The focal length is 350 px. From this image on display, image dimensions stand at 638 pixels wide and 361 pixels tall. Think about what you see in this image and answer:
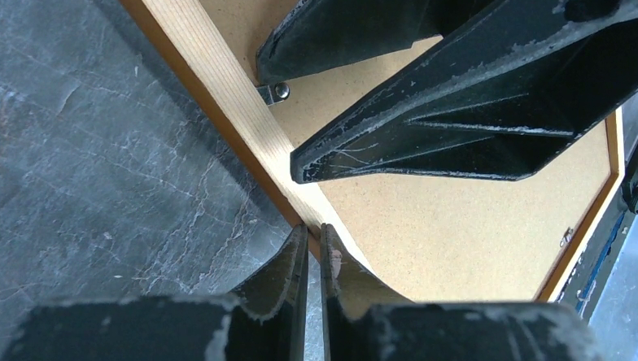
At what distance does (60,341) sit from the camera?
0.102ft

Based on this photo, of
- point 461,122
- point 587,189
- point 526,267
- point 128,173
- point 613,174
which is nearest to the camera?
point 461,122

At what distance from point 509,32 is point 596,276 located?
1.684 ft

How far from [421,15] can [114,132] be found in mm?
114

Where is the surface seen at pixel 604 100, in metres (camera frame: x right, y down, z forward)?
(0.072, -0.020, 0.089)

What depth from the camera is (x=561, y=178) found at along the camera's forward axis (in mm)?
310

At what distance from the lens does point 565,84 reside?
9.7 cm

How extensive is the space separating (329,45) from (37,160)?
3.99 inches

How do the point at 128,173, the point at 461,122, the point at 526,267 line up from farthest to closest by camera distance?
1. the point at 526,267
2. the point at 128,173
3. the point at 461,122

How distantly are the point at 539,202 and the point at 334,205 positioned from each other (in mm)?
219

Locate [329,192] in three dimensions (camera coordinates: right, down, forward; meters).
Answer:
(0.005, 0.005, 0.160)

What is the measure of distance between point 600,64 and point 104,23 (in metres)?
0.14

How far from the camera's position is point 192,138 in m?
0.13

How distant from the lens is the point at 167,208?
0.13 meters

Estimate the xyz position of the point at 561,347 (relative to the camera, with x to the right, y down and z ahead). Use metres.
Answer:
(0.022, 0.015, 0.031)

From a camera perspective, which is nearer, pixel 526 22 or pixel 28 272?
pixel 526 22

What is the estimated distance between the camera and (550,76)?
99 millimetres

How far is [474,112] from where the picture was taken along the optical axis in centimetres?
10.0

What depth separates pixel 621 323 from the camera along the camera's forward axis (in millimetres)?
564

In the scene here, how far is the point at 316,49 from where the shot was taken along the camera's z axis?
0.413 ft

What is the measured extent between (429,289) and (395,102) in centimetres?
16.5

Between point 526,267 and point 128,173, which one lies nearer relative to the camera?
point 128,173

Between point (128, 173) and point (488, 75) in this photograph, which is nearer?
point (488, 75)
